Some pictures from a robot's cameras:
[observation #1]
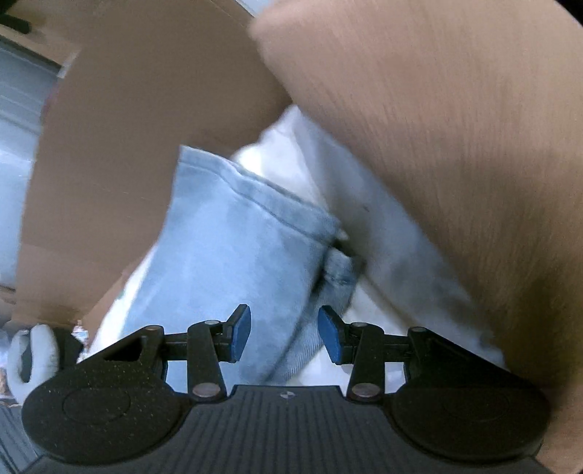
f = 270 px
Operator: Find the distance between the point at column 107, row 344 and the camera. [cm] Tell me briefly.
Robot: Approximately 37.5 cm.
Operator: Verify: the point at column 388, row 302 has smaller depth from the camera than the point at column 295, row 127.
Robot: yep
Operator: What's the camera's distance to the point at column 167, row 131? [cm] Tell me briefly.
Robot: About 23.5 cm from the camera.
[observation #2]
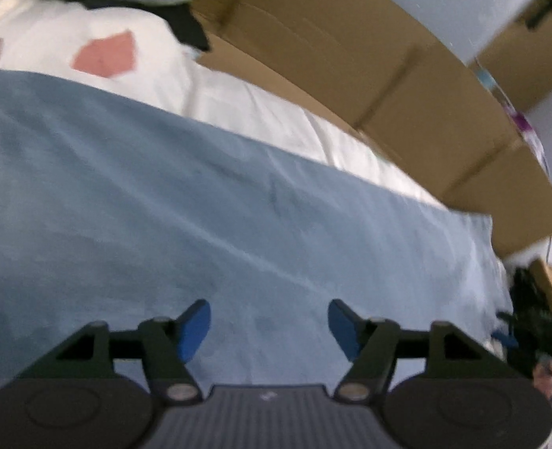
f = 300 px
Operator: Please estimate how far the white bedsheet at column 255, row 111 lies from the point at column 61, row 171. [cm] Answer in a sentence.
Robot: I get 23.3 cm.
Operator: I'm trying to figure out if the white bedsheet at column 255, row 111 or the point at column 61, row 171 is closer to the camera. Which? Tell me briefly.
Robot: The point at column 61, row 171, I think.
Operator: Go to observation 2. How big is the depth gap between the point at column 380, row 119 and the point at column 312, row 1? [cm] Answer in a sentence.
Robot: I'd say 13.0 cm.
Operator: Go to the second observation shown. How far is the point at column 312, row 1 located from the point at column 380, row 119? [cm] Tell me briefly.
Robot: 23.6 cm or so.
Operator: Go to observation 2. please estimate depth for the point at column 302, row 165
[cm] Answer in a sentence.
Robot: The camera is 33.4 cm from the point at column 302, row 165.
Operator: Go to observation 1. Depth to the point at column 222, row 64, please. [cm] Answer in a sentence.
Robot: Its depth is about 19.3 cm.
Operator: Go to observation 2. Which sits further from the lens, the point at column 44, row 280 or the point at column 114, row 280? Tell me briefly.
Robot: Farther: the point at column 114, row 280
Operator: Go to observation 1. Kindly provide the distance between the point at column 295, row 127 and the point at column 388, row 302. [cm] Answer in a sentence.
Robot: They're about 16.6 cm apart.
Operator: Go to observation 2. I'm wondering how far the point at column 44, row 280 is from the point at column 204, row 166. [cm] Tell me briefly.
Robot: Straight line: 17.5 cm.
